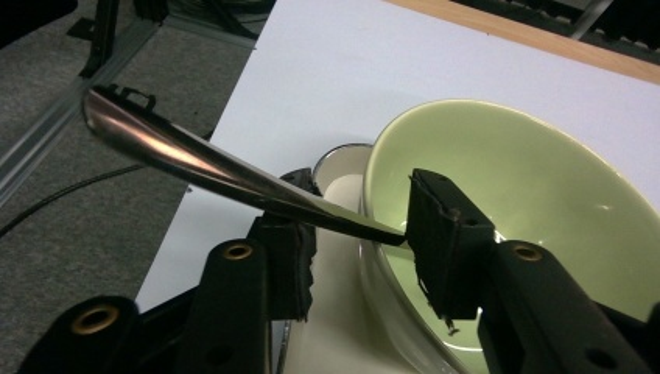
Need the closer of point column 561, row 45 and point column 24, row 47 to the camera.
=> point column 561, row 45
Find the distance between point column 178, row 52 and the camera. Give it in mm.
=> 1098 millimetres
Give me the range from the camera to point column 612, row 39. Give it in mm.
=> 1885 millimetres
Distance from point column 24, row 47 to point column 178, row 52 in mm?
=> 409 millimetres
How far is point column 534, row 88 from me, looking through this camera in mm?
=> 291 millimetres
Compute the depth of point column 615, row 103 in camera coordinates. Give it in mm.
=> 308 millimetres
